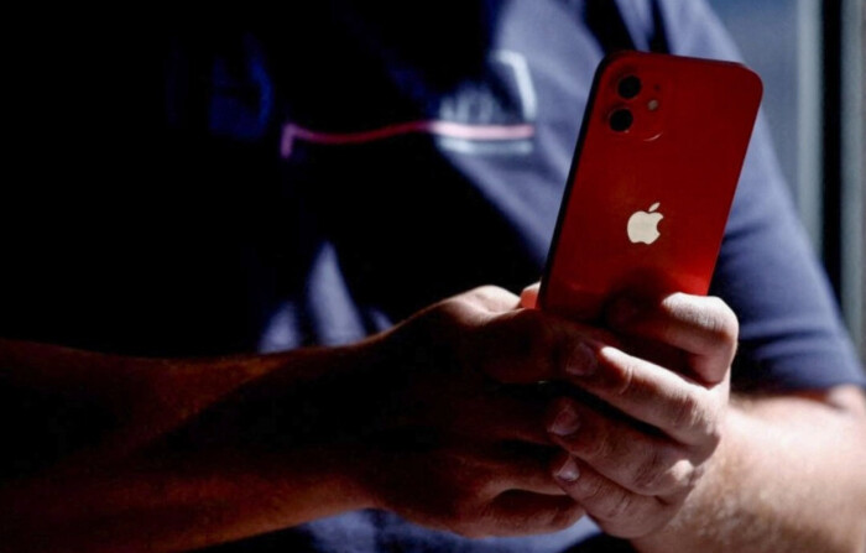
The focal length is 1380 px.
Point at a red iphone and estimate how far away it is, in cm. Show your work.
Pixel: (650, 181)
Endpoints: (583, 319), (707, 62)
Size in pixels = √((707 − 583)² + (319 − 62)²) = 285 px
Real size ≈ 12.9 cm
Distance = focal length × real size / size in pixels = 1380 × 12.9 / 285 = 62.5 cm
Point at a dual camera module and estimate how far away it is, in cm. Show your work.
Pixel: (625, 113)
Endpoints: (617, 131), (632, 76)
Size in pixels = √((632 − 617)² + (131 − 76)²) = 57 px
Real size ≈ 2.5 cm
Distance = focal length × real size / size in pixels = 1380 × 2.5 / 57 = 60.5 cm
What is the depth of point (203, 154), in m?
0.77
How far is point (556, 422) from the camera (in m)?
0.61
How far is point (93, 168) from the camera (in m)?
0.75
